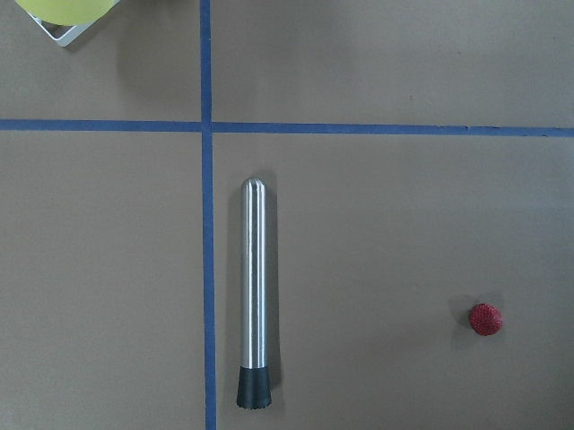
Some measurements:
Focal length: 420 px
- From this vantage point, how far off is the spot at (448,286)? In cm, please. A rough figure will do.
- 43 centimeters
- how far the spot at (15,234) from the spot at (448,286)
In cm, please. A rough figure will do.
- 42 centimeters
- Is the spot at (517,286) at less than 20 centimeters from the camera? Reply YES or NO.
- NO
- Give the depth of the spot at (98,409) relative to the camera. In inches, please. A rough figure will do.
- 15 inches
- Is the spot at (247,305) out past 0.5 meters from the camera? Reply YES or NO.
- NO
